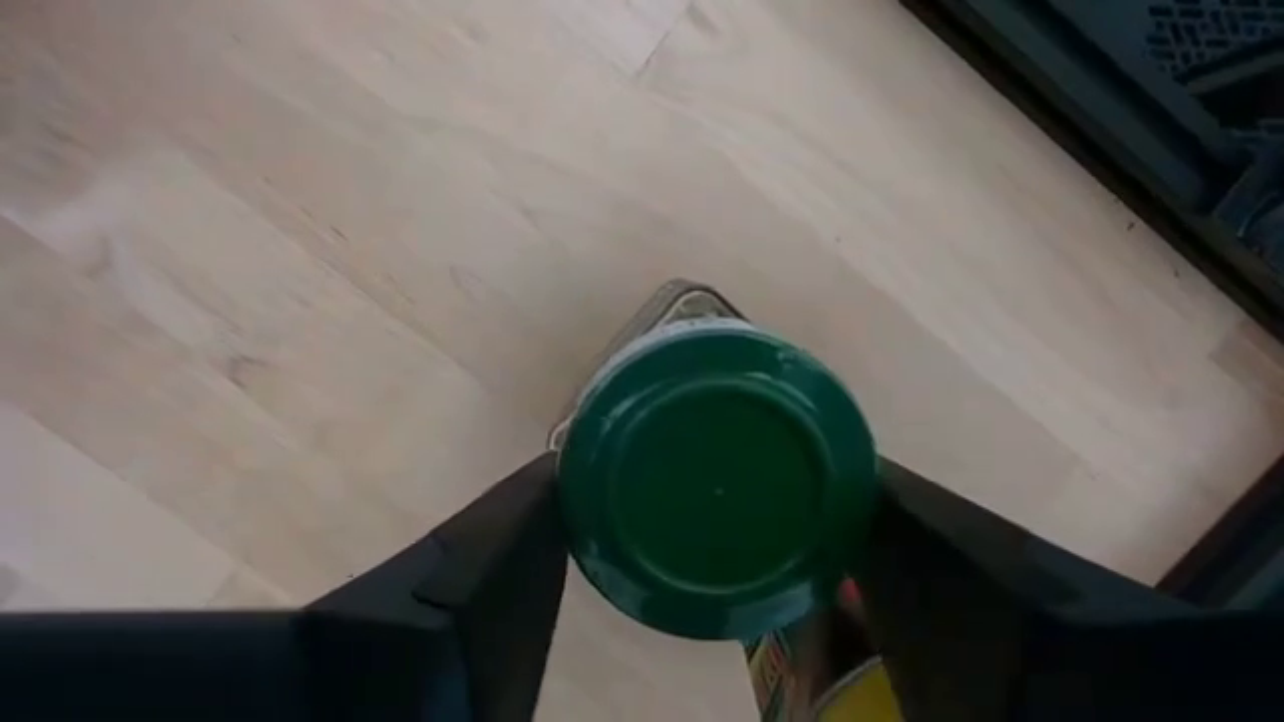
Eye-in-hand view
10 centimeters of clearance, enough for the lid? Yes or no?

Yes

What depth does the camera see the lid at, in cm?

8.6

